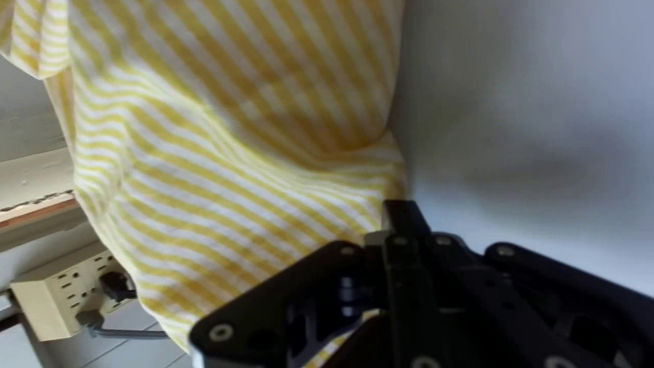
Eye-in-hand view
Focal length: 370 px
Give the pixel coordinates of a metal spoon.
not visible
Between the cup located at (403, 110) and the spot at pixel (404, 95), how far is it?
not in view
